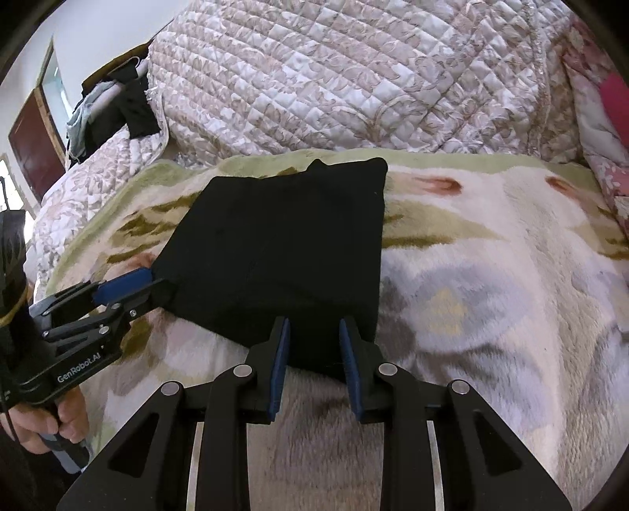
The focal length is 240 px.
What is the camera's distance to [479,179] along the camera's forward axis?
225 mm

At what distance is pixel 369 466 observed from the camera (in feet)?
0.281

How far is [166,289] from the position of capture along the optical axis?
15.8cm

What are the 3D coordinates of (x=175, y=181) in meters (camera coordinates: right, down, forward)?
(-0.300, -0.179, 0.447)

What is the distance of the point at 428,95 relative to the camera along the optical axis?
0.259 m

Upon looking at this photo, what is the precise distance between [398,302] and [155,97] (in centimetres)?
62.4

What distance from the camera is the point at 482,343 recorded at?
113 mm

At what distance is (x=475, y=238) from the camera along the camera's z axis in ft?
0.530

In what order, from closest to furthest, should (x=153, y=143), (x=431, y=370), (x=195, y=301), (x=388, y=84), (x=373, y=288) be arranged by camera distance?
(x=431, y=370), (x=373, y=288), (x=195, y=301), (x=388, y=84), (x=153, y=143)

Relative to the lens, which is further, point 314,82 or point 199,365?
point 314,82

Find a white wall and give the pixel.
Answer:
[98, 39]

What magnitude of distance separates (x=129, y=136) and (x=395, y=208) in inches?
24.34

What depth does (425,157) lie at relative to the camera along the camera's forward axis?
28.2cm

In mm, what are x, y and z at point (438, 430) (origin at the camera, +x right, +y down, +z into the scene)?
(44, 58, 61)

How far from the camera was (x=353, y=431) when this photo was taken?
0.337ft

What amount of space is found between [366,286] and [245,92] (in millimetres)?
429

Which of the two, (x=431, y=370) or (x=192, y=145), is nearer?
(x=431, y=370)

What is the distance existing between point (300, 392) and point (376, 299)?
69 millimetres

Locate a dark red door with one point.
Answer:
[33, 145]
